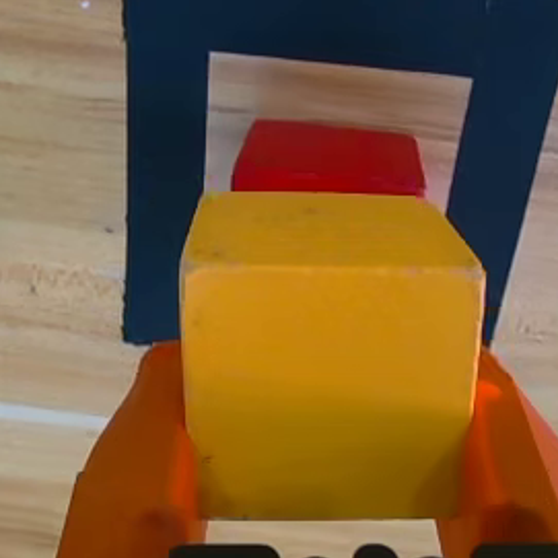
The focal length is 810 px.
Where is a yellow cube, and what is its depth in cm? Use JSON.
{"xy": [332, 305], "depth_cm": 11.3}
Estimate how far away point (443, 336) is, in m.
0.115
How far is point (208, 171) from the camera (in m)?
0.205
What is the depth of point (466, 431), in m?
0.121
